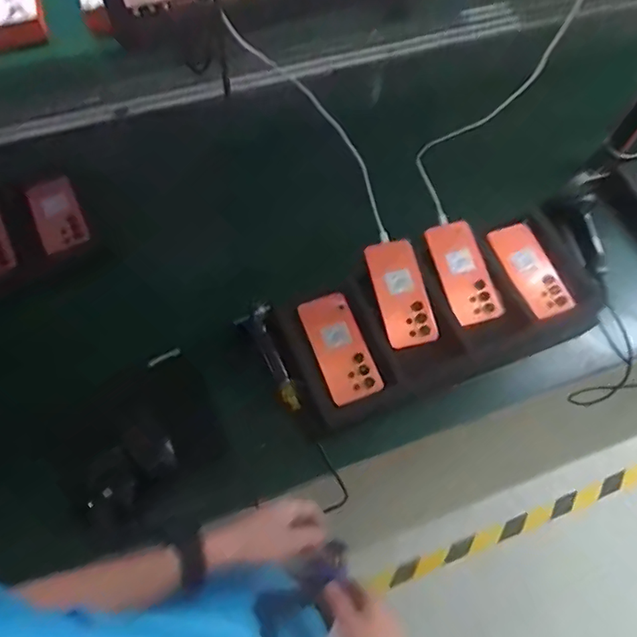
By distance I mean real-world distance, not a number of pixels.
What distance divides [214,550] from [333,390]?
0.266 m

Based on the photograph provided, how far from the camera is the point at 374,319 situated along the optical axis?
73.1 cm

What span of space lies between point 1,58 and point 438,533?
1.575m

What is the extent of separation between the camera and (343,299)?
735 millimetres

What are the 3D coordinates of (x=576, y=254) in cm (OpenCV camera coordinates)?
(45.8, -11.3, 85.5)

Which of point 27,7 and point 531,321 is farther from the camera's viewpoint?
point 27,7

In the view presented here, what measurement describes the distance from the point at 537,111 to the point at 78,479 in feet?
3.266

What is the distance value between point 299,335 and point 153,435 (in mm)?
257

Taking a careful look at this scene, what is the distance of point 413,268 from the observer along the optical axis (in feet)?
2.454

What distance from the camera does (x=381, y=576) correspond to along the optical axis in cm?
132.1

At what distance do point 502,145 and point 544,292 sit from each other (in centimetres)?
36.1

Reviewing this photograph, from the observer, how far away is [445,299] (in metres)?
0.755

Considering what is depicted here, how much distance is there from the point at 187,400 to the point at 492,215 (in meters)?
0.726

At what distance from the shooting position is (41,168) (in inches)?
38.41

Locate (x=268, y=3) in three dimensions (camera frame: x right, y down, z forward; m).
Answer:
(-0.047, -0.295, 0.456)

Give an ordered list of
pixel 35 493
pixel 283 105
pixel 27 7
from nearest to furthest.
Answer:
pixel 35 493, pixel 283 105, pixel 27 7

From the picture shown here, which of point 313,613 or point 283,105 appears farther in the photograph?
point 283,105

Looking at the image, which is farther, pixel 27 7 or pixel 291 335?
pixel 27 7

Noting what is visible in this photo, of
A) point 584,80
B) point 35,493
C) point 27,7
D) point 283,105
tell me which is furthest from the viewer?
point 27,7

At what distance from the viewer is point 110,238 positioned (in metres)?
0.792

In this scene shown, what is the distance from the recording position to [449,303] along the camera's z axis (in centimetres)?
75.3

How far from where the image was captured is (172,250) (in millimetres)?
818

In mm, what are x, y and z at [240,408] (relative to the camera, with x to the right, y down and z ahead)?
(-116, 134, 721)
